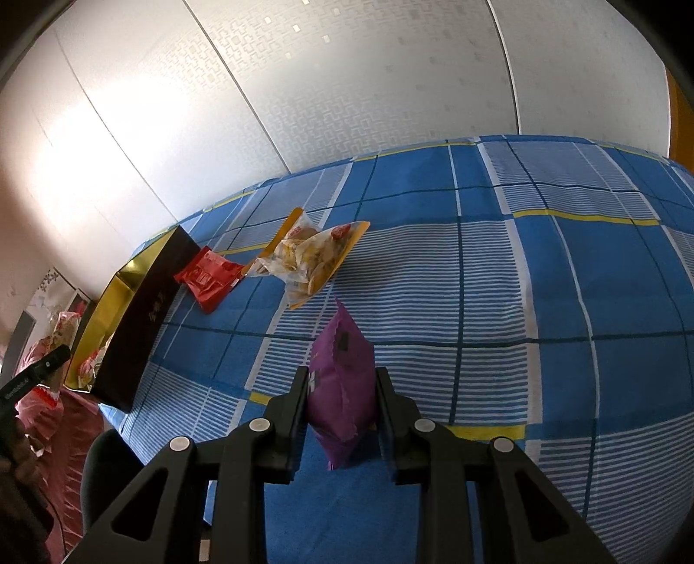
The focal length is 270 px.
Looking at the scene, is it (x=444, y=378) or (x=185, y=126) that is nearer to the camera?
(x=444, y=378)

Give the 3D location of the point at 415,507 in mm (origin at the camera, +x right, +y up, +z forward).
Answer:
(33, -91, 90)

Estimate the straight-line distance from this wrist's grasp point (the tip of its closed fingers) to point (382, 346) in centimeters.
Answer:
3.4

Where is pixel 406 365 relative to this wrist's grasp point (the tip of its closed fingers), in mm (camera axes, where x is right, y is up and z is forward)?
(34, 3, 8)

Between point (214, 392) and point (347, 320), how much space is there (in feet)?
0.44

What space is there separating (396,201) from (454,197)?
5.5cm

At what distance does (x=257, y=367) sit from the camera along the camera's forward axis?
17.9 cm

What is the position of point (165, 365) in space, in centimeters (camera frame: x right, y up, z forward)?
(-18.1, -6.4, 22.5)

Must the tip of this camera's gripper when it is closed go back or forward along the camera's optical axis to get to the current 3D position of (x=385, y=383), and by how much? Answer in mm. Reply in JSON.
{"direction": "back", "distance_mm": 28}

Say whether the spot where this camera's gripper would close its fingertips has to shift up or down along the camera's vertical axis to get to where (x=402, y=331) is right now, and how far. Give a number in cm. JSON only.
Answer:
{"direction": "up", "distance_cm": 2.0}

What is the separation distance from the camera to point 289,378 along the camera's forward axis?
16.3cm

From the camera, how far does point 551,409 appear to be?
88 millimetres

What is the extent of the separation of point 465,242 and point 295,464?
0.17m

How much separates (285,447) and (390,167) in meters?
0.30

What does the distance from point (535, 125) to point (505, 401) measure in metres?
0.39

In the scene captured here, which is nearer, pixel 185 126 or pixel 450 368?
pixel 450 368

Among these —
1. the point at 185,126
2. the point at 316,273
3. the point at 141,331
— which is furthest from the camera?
the point at 185,126

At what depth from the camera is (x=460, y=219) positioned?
0.618ft

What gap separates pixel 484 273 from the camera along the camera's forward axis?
0.15 meters

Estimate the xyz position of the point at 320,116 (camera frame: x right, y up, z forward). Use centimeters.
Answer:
(-3.3, 28.7, 33.6)

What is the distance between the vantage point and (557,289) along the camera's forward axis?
0.12m

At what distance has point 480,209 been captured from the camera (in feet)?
0.61

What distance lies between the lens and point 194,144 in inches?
15.88

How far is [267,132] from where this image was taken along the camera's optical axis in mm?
373

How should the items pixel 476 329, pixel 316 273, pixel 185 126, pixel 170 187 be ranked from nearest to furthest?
pixel 476 329 < pixel 316 273 < pixel 185 126 < pixel 170 187

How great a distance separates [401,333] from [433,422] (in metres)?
0.08

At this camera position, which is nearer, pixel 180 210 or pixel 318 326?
pixel 318 326
